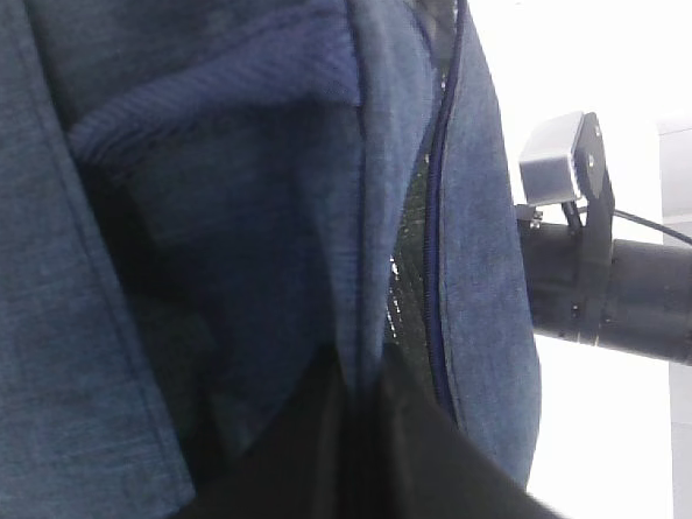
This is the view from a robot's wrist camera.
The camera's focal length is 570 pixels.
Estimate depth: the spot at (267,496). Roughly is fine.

Estimated at 7 cm.

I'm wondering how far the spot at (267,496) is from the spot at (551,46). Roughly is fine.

I get 56 cm.

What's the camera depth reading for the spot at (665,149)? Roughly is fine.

Depth: 79 cm.

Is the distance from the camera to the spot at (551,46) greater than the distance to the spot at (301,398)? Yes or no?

yes

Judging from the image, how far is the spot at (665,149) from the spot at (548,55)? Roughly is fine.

36 cm or so.

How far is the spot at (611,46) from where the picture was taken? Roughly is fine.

Looks like 56 cm.

